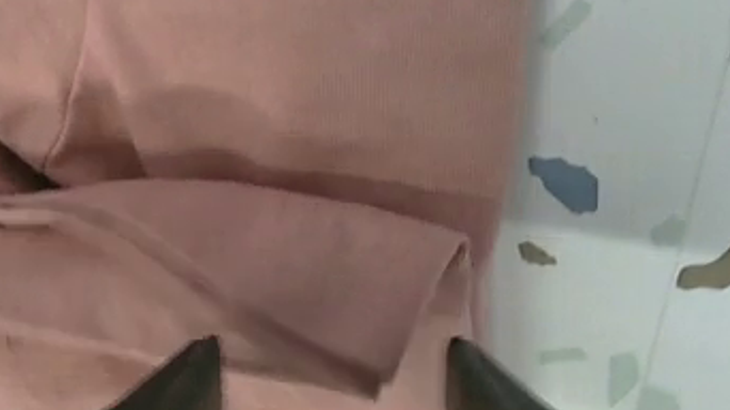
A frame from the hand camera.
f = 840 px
Only counting the approach direction, the cloth at pixel 82,45 is forward of the fingertip plane by 5.9 centimeters.
The lateral move that lines the hand up with the cloth at pixel 82,45 is 5.1 centimeters left.
